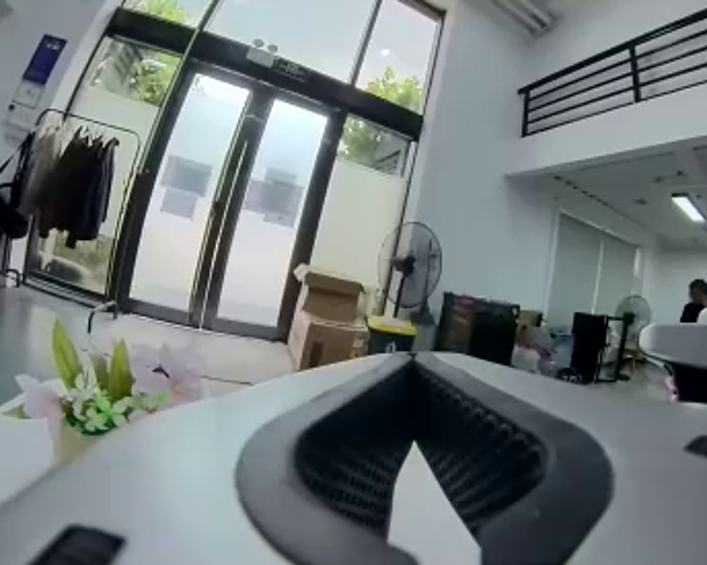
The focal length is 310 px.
> If I'm looking through this camera, how far away is the surface at (159, 132)?
Roughly 2.40 meters.
> ok so the surface at (518, 157) and the surface at (619, 128), which one is further away from the camera in this shot
The surface at (518, 157) is the farther one.
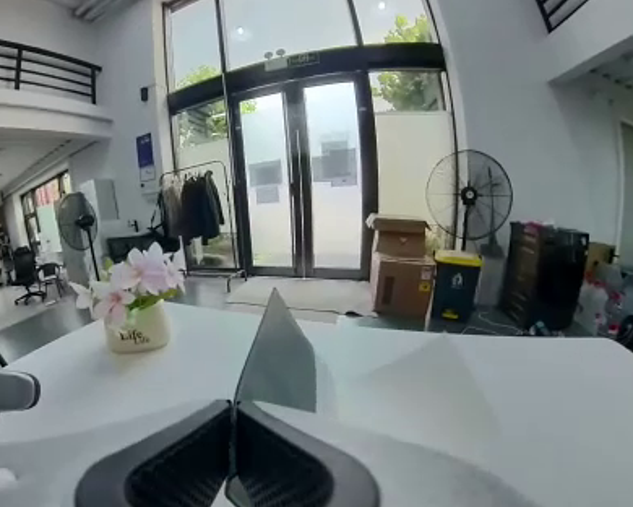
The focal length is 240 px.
> If I'm looking through this camera, how far away is the surface at (275, 200)?
Roughly 2.97 meters.
> ok so the surface at (234, 262) and the surface at (432, 395), which one is further away from the camera in this shot
The surface at (234, 262) is the farther one.
